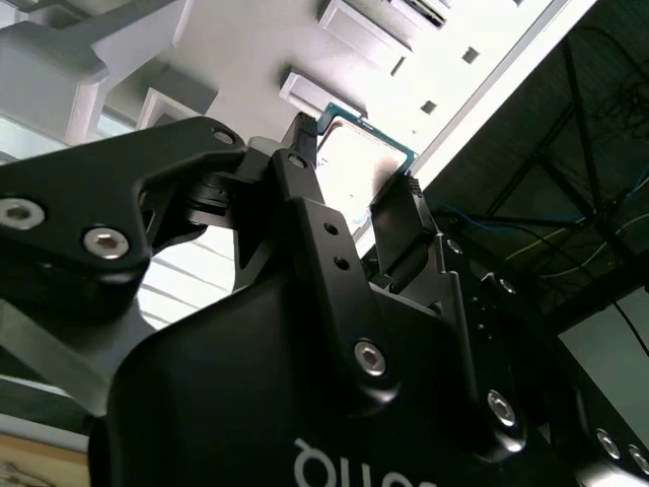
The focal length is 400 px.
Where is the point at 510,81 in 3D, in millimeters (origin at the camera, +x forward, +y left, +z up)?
(262, -124, 106)

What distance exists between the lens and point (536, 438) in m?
0.083

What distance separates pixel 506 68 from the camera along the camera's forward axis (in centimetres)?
25.8

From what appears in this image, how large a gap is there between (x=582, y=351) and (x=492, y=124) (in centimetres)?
72.2

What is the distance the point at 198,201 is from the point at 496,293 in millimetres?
90

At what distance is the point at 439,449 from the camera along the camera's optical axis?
0.069 m

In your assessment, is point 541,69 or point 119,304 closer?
point 119,304

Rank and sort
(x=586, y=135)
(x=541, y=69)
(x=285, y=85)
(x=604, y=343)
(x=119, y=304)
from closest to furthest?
(x=119, y=304), (x=285, y=85), (x=586, y=135), (x=541, y=69), (x=604, y=343)

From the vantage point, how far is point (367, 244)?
0.354 m

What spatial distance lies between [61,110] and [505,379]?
0.149 m

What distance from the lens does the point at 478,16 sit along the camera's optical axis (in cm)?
23.9

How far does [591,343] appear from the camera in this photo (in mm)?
1162

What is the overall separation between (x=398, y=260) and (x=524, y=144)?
1.208 m

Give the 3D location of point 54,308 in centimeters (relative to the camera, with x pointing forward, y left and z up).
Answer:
(6.3, 4.2, -1.1)

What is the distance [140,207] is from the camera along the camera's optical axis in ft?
0.270

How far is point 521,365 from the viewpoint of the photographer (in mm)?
109

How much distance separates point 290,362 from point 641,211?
1.654 meters

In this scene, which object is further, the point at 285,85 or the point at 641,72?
the point at 641,72

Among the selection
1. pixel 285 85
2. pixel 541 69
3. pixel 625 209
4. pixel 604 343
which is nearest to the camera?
pixel 285 85

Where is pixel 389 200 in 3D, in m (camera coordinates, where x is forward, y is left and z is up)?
(0.157, -0.026, 0.016)

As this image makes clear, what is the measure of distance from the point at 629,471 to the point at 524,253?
148.1 cm

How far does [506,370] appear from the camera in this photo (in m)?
0.085
